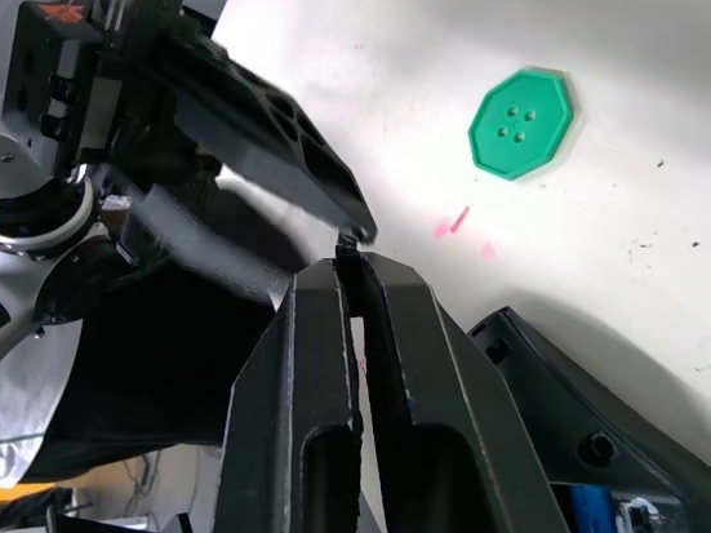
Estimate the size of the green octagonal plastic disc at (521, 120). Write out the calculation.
Actual size ≈ 4.7 cm
Edges: (495, 175), (547, 69)
Size in pixels = √((547 − 495)² + (175 − 69)²) = 118 px
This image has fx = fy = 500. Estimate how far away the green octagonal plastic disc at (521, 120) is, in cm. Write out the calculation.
Distance = focal length × actual size / size in pixels = 500 × 4.7 / 118 = 19.9 cm
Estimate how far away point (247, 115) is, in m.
0.124
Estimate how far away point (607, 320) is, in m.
0.168
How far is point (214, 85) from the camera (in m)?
0.130
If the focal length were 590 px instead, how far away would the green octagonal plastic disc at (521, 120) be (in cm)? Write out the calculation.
Distance = focal length × actual size / size in pixels = 590 × 4.7 / 118 = 23.5 cm
